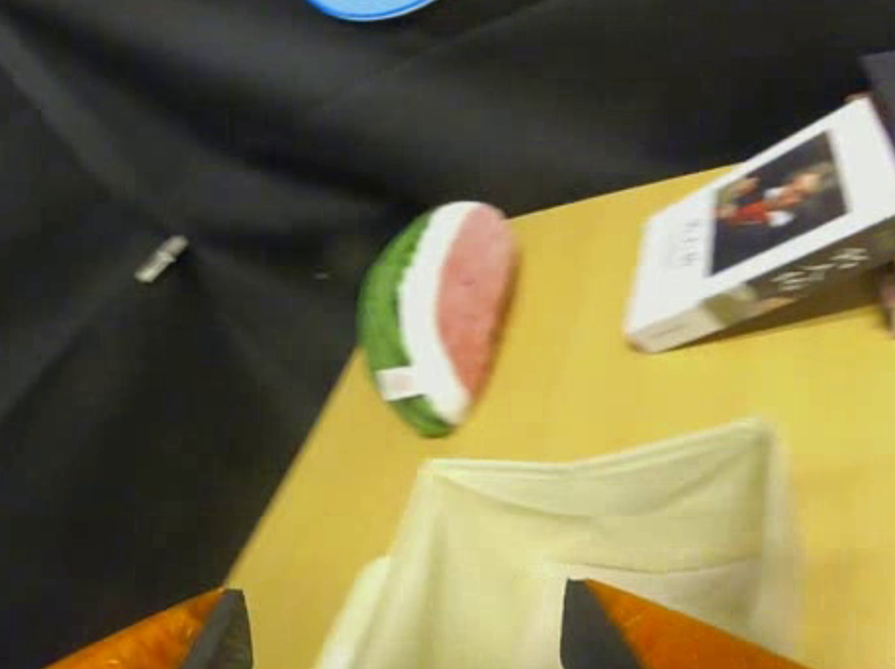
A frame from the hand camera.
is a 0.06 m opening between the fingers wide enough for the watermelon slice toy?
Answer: no
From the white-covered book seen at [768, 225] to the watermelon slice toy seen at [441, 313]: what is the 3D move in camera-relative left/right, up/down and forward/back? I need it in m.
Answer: left: 0.248 m, then down: 0.074 m, then forward: 0.147 m
